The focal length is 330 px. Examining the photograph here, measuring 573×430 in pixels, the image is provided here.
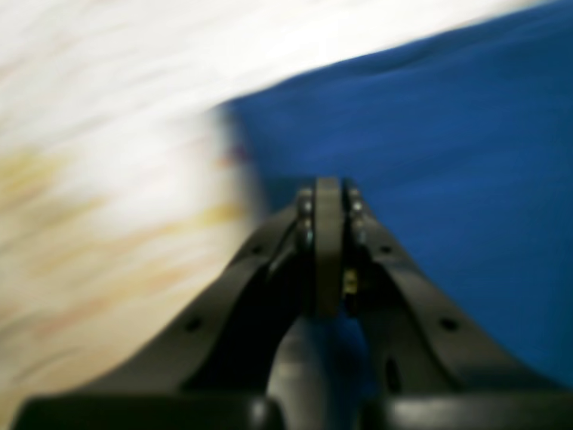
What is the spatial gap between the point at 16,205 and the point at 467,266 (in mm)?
208

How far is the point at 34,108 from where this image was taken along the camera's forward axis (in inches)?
6.80

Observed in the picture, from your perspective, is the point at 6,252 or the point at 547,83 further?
the point at 6,252

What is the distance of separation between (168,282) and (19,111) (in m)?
0.113

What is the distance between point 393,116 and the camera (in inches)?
5.75

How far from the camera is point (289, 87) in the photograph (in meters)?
0.157

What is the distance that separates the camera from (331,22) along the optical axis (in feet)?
0.526

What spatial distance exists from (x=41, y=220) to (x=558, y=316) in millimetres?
232

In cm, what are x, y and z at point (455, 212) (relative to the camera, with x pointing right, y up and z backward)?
(7.2, 0.1, -13.0)

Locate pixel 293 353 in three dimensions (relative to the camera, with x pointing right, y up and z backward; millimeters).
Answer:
(3, -56, -131)

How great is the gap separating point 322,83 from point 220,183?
6.8 centimetres

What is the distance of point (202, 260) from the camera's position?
0.154m

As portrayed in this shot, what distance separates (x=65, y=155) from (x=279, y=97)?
10.6 centimetres

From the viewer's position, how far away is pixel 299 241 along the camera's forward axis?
9.5 centimetres

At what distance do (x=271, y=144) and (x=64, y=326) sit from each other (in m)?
0.126

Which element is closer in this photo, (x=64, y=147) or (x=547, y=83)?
(x=547, y=83)

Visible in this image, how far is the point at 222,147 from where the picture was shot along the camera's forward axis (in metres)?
0.157

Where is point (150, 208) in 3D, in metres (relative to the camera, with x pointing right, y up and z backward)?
(-0.063, 0.003, -0.161)

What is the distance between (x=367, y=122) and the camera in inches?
5.75

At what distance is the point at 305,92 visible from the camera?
0.510 feet
